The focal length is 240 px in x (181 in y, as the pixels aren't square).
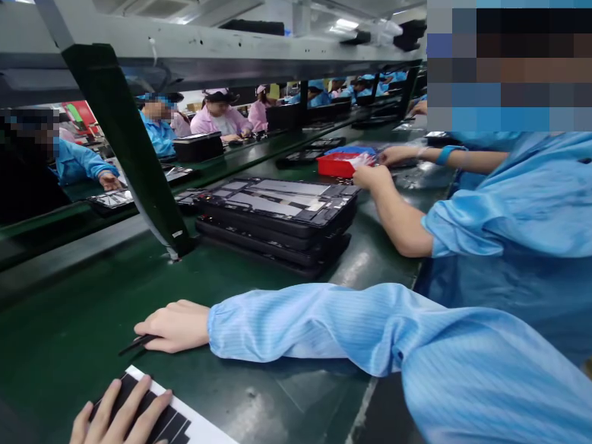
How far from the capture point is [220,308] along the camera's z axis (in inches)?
10.42

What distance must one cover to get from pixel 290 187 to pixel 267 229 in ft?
0.427

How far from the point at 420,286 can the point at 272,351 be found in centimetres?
47.1

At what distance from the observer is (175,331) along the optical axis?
0.779 ft

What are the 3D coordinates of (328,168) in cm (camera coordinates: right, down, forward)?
(8.8, -23.0, 85.0)

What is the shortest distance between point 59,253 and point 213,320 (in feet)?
1.643

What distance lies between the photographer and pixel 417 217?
17.29 inches

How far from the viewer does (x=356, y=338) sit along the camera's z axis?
25.1 cm

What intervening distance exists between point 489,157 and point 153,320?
90.8 centimetres

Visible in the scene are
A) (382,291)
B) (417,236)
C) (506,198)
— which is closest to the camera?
(382,291)

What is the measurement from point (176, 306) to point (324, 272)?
0.778ft

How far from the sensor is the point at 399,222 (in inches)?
17.97

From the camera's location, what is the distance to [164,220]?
361 mm

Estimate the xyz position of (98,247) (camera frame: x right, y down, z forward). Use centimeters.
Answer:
(-46.7, 7.7, 45.4)

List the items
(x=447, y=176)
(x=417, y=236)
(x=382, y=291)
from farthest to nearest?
(x=447, y=176) > (x=417, y=236) > (x=382, y=291)

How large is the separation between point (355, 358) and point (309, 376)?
5.4 cm

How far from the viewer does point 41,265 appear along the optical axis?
0.381 meters

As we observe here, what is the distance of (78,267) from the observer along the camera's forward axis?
38.3cm

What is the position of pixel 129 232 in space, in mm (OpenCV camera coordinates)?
(-437, 33, 529)

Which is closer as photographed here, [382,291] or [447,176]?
[382,291]

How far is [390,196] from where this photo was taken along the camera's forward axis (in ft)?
1.712

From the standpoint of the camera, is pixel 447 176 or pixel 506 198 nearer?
pixel 506 198
